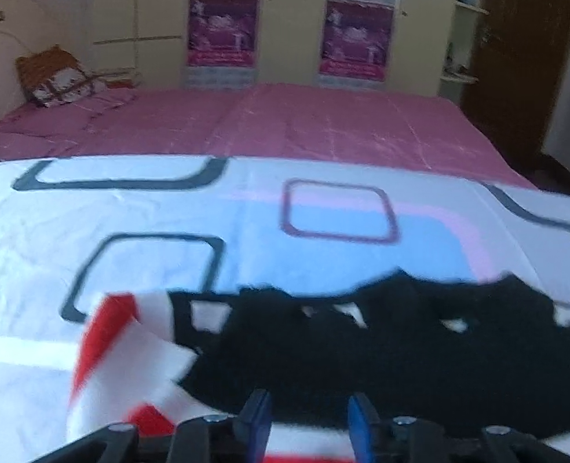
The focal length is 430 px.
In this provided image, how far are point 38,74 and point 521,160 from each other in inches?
128.85

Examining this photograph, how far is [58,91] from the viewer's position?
63.42 inches

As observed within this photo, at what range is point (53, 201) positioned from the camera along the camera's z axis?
409 millimetres

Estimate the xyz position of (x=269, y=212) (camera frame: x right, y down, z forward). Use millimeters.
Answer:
(-15, -18, 403)

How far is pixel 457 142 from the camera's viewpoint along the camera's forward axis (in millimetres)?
1399

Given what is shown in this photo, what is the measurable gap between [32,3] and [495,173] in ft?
6.548

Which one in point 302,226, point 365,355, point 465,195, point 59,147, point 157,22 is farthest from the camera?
point 157,22

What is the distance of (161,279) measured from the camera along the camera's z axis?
0.310 metres

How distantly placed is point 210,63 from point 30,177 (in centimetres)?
212.9

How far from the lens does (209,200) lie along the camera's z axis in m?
0.417

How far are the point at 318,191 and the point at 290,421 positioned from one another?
0.285m

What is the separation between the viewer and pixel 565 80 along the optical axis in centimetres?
281.5

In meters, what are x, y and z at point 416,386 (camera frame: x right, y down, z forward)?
(0.074, 0.086, 0.224)

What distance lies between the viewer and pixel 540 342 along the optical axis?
0.264 meters

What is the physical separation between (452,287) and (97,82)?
77.94 inches

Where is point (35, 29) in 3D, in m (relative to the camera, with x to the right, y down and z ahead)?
(-1.136, -0.967, 1.577)

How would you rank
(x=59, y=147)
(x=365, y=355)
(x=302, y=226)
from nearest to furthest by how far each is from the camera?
(x=365, y=355), (x=302, y=226), (x=59, y=147)

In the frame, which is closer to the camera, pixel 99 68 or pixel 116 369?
pixel 116 369

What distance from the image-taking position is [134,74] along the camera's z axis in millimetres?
2369

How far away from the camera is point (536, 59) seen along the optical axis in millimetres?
2753

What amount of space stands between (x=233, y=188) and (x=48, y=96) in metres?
1.586
